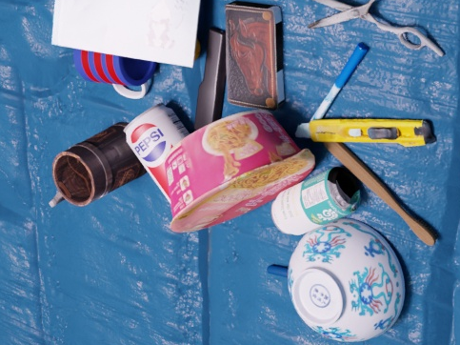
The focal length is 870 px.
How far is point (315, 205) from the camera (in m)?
0.976
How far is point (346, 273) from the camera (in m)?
0.956
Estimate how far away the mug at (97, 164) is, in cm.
115.7
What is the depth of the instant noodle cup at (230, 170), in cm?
99.6
